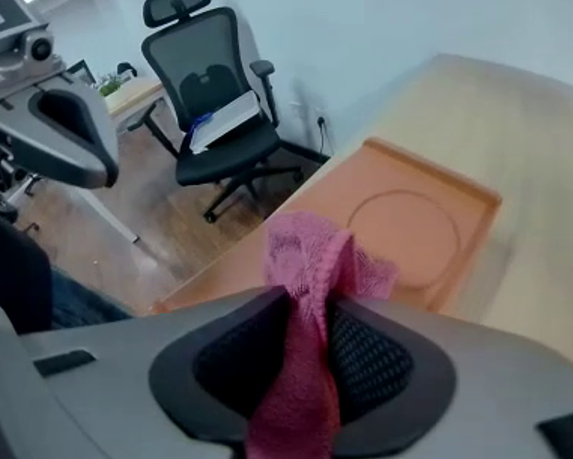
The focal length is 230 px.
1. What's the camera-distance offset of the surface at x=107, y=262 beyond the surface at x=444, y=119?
105.0 cm
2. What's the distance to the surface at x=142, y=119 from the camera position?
75.4 cm
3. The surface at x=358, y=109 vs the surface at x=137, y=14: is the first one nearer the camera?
Yes
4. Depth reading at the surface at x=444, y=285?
12.0 cm
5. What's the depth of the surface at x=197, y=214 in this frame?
139.1 cm
